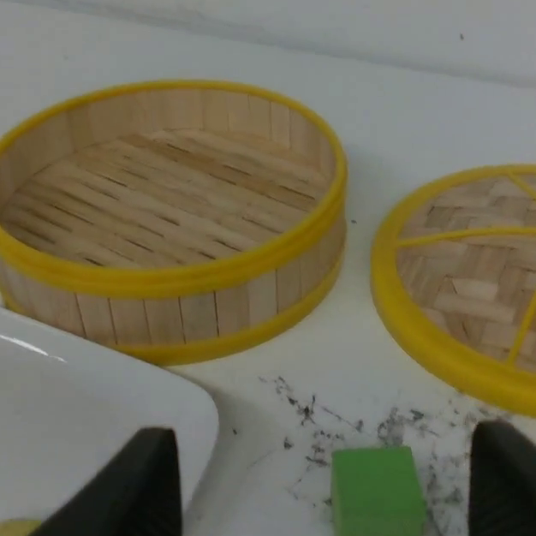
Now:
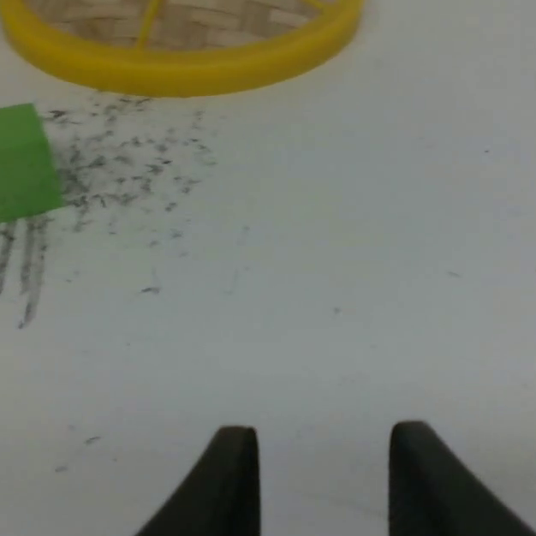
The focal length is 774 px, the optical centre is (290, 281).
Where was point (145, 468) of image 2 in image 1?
out of view
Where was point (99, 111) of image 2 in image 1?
[458, 422]
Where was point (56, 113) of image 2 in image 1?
[416, 414]
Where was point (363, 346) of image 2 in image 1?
out of view
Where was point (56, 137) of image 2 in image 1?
[415, 450]
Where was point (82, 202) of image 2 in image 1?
out of view
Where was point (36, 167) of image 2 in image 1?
[405, 524]
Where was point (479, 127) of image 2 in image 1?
out of view
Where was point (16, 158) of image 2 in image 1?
[390, 515]
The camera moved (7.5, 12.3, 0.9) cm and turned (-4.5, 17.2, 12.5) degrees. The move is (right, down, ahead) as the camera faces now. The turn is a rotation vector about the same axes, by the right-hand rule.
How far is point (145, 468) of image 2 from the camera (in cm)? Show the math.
In image 1: out of view, so can't triangulate
Estimated depth ~ 25.1 cm
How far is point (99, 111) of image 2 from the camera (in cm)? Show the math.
In image 1: (458, 422)
Lens distortion: small
Without the rotation = (458, 422) rotated by (4.5, -17.2, -12.5) degrees = (243, 344)
Shift in y = 344 - 111 = 233 px
Pixels from centre = 344 - 281 = 63 px
Depth = (focal length * move down - pixels from centre * move ahead) / shift = (774 * 12.3 - 63 * 0.9) / 233 = (9520.2 - 56.7) / 233 = 9463.5 / 233 = 40.6 cm
